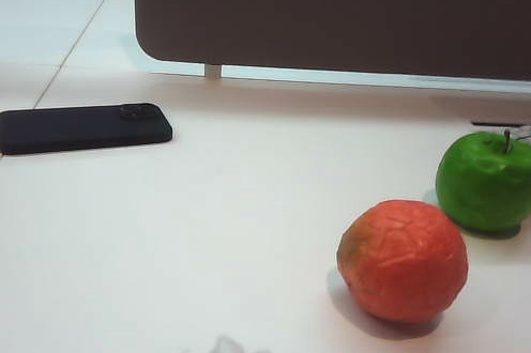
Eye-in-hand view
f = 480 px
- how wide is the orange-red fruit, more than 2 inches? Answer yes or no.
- yes
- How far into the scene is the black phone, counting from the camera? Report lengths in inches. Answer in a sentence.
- It's 18.3 inches away.
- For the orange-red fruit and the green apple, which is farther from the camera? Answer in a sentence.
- That would be the green apple.
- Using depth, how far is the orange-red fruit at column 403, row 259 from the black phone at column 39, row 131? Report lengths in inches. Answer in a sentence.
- It's about 14.2 inches.
